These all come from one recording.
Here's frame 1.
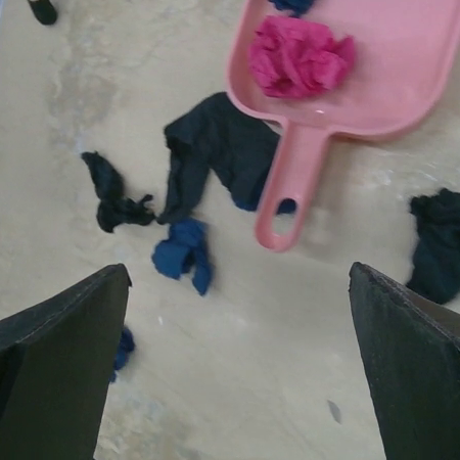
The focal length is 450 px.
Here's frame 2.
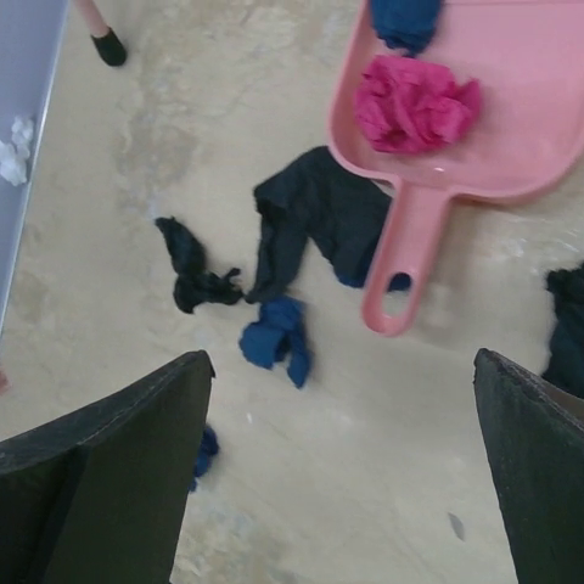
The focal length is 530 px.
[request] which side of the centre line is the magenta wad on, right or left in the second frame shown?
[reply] Right
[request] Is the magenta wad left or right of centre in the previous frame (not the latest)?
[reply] Right
